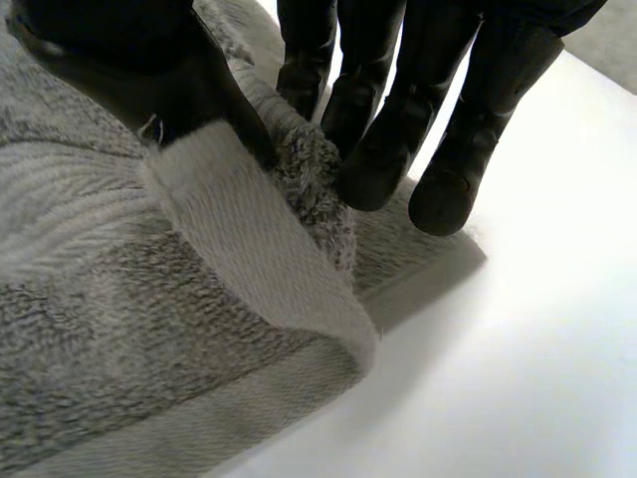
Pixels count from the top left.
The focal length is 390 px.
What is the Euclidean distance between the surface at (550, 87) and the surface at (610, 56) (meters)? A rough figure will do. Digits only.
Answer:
0.11
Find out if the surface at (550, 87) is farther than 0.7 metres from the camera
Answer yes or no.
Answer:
no
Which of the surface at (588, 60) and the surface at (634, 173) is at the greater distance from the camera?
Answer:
surface at (588, 60)
